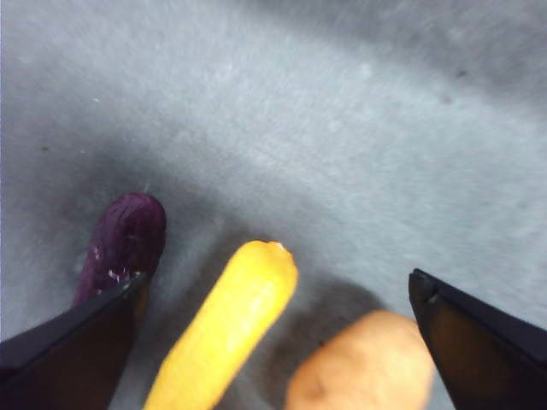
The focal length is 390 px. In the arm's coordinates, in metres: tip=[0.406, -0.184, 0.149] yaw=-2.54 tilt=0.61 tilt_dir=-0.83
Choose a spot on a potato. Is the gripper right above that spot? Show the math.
Potato: pixel (362, 362)
Going straight down, the gripper lands at: (300, 293)
Gap right in the image ≈ 0.020 m
Gap up in the image ≈ -0.015 m
Image right, in the arm's axes = (cos(yaw), sin(yaw)) = (cos(-2.54), sin(-2.54)) = (-0.824, -0.566)
Image up, in the arm's axes = (-sin(yaw), cos(yaw)) = (0.566, -0.824)
Move = gap right × image right + gap up × image up = 0.020 × (-0.824, -0.566) + (-0.015) × (0.566, -0.824) = (-0.025, 0.001) m
New position = tip + move = (0.406, -0.184) + (-0.025, 0.001) = (0.381, -0.183) m
Distance to move = √((-0.025)² + 0.001²) = 0.025 m
Lined up (within 0.02 m)? 0.025 ≥ 0.02, so no
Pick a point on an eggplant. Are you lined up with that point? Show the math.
Eggplant: pixel (125, 243)
Going straight down, the gripper lands at: (300, 293)
Gap right in the image ≈ -0.105 m
Gap up in the image ≈ 0.029 m
Image right, in the arm's axes = (cos(yaw), sin(yaw)) = (cos(-2.54), sin(-2.54)) = (-0.824, -0.566)
Image up, in the arm's axes = (-sin(yaw), cos(yaw)) = (0.566, -0.824)
Move = gap right × image right + gap up × image up = -0.105 × (-0.824, -0.566) + 0.029 × (0.566, -0.824) = (0.103, 0.036) m
New position = tip + move = (0.406, -0.184) + (0.103, 0.036) = (0.509, -0.148) m
Distance to move = √(0.103² + 0.036²) = 0.109 m
Lined up (within 0.02 m)? 0.109 ≥ 0.02, so no
